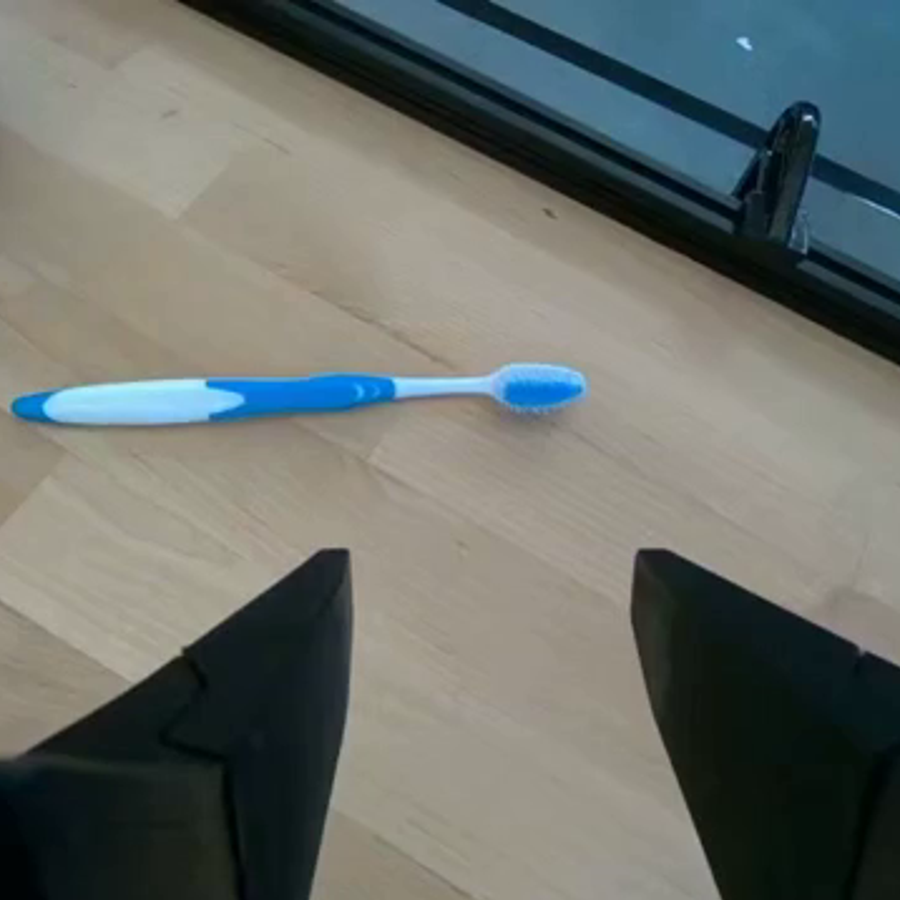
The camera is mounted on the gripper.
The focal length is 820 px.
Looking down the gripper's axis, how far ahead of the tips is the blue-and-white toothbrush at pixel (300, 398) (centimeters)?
Around 15.4 cm forward.
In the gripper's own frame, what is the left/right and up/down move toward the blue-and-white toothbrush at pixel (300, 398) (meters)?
Shift 0.051 m left and 0.022 m down.
